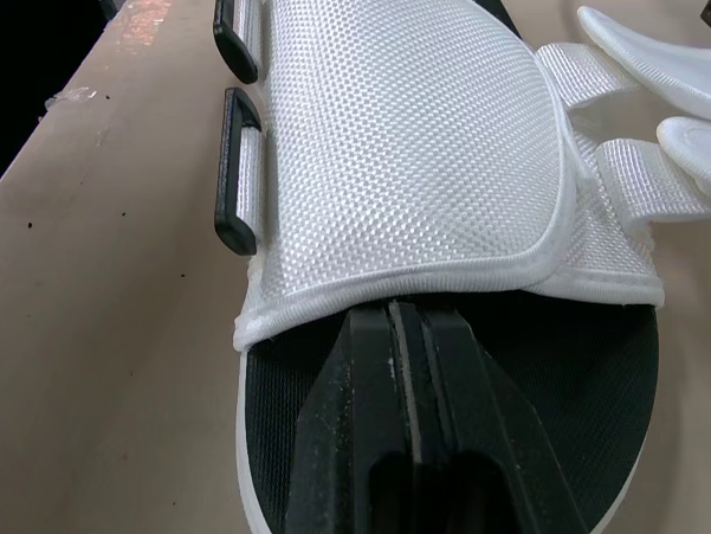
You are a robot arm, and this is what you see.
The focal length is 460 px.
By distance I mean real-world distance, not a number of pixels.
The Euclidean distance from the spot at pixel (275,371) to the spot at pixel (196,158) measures 112 mm.
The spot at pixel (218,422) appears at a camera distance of 120 mm.
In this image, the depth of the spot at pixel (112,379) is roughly 127 mm.
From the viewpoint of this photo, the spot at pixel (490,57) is 120 mm away.
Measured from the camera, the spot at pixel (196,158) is 181 mm away.
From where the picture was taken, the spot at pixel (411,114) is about 103 mm away.
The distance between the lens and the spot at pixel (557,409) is 104 mm.
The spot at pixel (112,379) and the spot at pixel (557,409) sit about 115 mm from each other.
